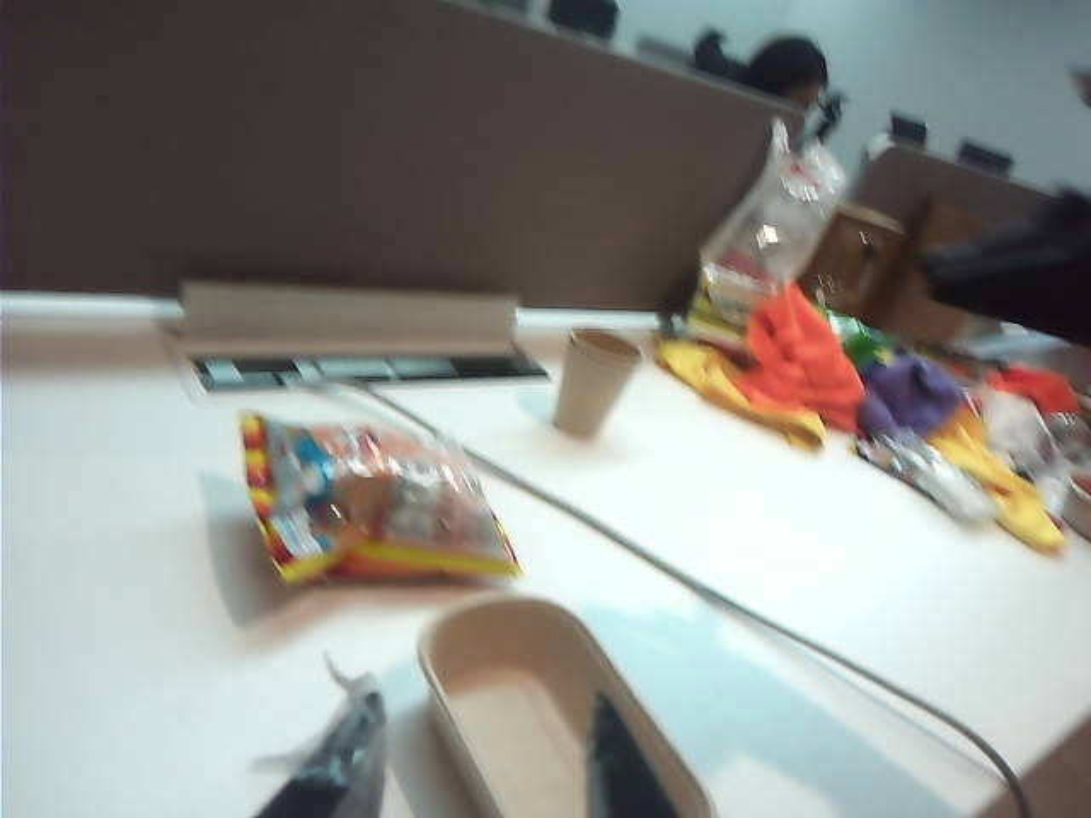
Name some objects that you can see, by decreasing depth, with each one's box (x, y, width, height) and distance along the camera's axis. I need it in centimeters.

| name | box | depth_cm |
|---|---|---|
| red cloth | [987, 365, 92, 49] | 119.7 |
| clear plastic bag | [977, 387, 94, 126] | 108.4 |
| clear plastic bag | [697, 119, 150, 206] | 104.1 |
| purple cloth | [857, 356, 108, 79] | 101.8 |
| yellow cloth | [927, 407, 137, 147] | 101.5 |
| yellow cloth | [658, 341, 167, 109] | 100.0 |
| red cloth | [738, 283, 126, 148] | 99.4 |
| clear plastic bag | [854, 431, 145, 92] | 96.5 |
| brown paper cup | [554, 329, 89, 107] | 73.5 |
| snack bag | [240, 414, 280, 169] | 49.1 |
| beige rectangular tray | [419, 595, 295, 223] | 47.6 |

